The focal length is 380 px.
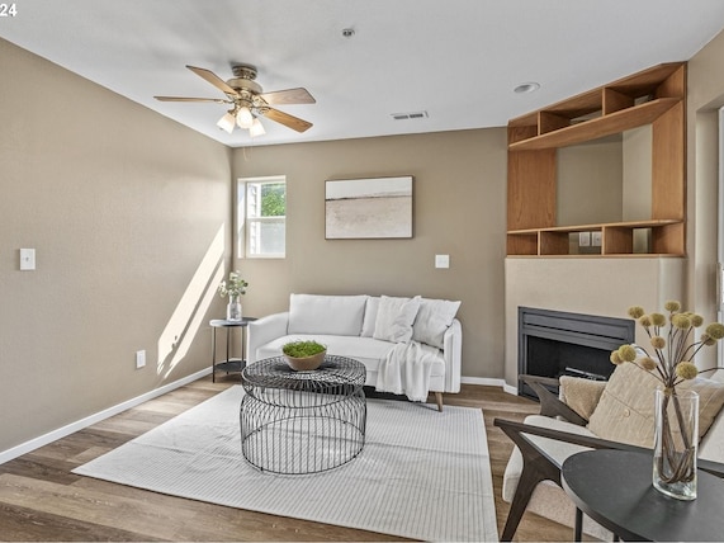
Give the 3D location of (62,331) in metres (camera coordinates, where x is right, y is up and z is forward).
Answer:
(-2.05, -0.41, 2.65)

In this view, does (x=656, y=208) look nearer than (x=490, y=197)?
Yes

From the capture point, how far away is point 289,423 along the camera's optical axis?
9.30 feet

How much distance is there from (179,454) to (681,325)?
8.58ft

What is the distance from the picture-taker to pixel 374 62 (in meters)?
2.51

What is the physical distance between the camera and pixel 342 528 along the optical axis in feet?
5.76

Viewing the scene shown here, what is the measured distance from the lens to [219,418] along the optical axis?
116 inches

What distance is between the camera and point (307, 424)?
2797 mm

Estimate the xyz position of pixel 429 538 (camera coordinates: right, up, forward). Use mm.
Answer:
(297, -1176, 1687)

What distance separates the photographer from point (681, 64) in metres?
2.51

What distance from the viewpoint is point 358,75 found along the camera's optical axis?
8.81 ft

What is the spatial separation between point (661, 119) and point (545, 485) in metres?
2.70

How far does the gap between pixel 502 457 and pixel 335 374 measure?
116 cm

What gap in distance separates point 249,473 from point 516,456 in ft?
4.77

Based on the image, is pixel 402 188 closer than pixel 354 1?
No

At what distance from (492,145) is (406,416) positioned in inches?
104

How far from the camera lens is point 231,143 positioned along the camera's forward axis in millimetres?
4337

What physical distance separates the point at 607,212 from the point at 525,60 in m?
1.68

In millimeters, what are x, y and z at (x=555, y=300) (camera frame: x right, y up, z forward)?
(1610, -237, 3166)

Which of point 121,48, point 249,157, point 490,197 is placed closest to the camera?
point 121,48

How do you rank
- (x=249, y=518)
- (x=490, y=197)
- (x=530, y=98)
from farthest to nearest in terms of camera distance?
(x=490, y=197) > (x=530, y=98) > (x=249, y=518)

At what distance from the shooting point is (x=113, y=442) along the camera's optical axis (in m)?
2.57

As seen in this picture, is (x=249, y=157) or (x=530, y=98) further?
(x=249, y=157)
